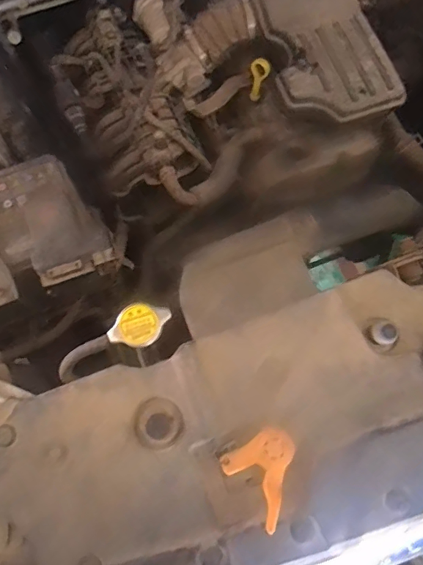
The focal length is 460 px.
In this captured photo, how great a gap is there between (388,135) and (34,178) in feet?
1.801

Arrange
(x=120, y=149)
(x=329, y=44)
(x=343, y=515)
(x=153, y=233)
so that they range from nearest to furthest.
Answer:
(x=343, y=515), (x=329, y=44), (x=120, y=149), (x=153, y=233)

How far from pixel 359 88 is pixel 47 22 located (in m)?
0.531

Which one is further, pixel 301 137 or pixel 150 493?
pixel 301 137

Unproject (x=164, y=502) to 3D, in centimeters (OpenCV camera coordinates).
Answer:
(-4.2, 19.3, 40.0)

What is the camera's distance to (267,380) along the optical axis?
426 millimetres

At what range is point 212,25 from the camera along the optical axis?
63.6 centimetres

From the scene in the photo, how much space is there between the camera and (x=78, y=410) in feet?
1.378

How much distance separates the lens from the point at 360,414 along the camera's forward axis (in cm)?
41.5

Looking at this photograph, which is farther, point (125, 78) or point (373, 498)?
point (125, 78)

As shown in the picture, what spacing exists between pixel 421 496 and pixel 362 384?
0.103 m

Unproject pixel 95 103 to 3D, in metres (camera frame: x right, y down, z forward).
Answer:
(-0.182, -0.281, 0.724)

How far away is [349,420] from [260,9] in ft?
1.832

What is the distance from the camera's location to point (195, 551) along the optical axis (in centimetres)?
38.1

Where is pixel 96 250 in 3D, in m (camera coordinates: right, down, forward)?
(-0.127, -0.035, 0.507)

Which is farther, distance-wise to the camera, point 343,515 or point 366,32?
point 366,32

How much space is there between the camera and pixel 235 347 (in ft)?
1.430

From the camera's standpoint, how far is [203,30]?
64.3 cm

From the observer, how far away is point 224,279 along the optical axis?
502 mm

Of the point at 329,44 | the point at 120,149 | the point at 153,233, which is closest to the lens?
the point at 329,44

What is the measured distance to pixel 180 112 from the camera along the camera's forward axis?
26.75 inches

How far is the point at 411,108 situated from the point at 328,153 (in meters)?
0.349

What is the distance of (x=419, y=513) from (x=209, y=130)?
566 millimetres
